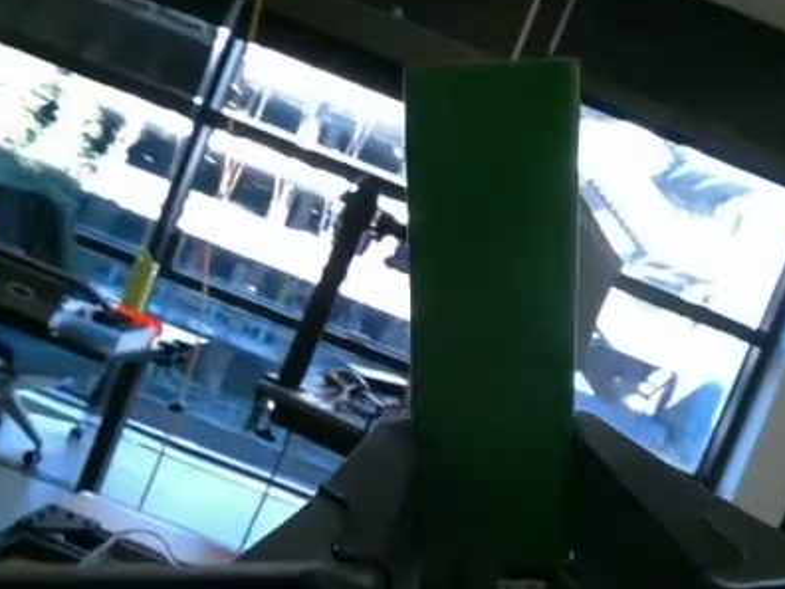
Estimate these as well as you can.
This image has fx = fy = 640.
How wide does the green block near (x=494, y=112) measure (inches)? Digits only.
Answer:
0.9
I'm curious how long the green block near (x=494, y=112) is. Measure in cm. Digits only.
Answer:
7.2
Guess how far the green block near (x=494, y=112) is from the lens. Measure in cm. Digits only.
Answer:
8.8
